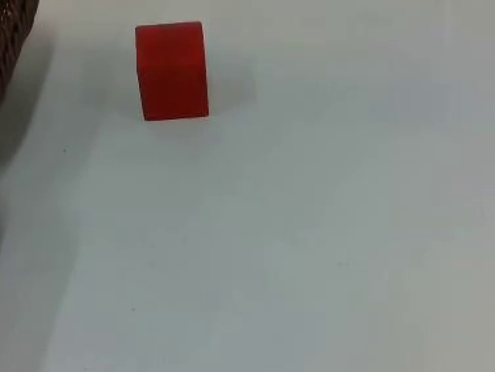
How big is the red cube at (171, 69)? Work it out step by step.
Physical size ≈ 6.8 cm
Opposite edges: (168, 23), (175, 119)
Size in pixels = √((175 − 168)² + (119 − 23)²) = 96 px
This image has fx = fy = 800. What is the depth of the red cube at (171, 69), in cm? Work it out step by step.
Distance from the camera = focal length × physical size ÷ size in pixels = 800 × 6.8 ÷ 96 = 56.7 cm
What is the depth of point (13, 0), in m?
0.575
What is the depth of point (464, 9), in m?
0.663
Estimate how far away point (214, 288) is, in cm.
48.4
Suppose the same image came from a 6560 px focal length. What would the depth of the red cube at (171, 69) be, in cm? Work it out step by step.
Distance from the camera = focal length × physical size ÷ size in pixels = 6560 × 6.8 ÷ 96 = 464.7 cm
